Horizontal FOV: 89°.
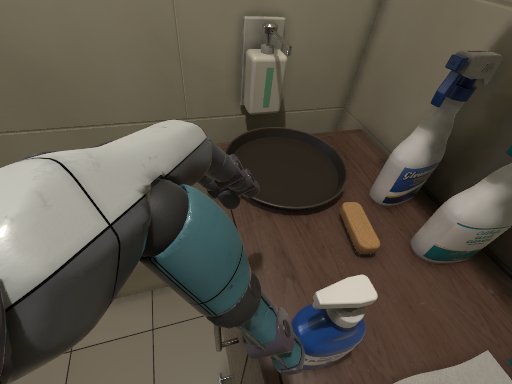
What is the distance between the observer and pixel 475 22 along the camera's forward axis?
0.409 metres

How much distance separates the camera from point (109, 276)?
0.073 metres

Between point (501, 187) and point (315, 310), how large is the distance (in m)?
0.280

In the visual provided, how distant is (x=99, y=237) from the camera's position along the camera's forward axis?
0.069m

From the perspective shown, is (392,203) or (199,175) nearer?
(199,175)

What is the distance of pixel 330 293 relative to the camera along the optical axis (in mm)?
200

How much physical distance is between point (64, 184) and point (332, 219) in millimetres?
445

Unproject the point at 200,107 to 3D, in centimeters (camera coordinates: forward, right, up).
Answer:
(63.2, -13.5, 20.6)

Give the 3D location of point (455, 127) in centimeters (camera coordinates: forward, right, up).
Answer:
(46.2, 35.5, 11.5)

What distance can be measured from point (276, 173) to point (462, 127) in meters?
0.336

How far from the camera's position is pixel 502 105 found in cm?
39.1

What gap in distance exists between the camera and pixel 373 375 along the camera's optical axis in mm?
306

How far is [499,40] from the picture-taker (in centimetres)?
38.3

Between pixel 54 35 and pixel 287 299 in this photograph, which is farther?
pixel 54 35

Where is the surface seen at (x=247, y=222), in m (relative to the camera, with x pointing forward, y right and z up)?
(0.448, -0.015, -0.053)

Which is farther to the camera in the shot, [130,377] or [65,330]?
[130,377]

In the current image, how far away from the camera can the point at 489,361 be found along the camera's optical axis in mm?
322

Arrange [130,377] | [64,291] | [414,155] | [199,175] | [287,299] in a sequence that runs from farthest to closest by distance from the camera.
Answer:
[130,377], [414,155], [287,299], [199,175], [64,291]

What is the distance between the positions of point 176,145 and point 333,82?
67.7 cm

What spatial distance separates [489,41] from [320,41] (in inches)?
12.41

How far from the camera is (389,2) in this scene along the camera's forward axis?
555 mm

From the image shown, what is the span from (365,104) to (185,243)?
0.698 meters

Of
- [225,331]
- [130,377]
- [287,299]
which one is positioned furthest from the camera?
[130,377]
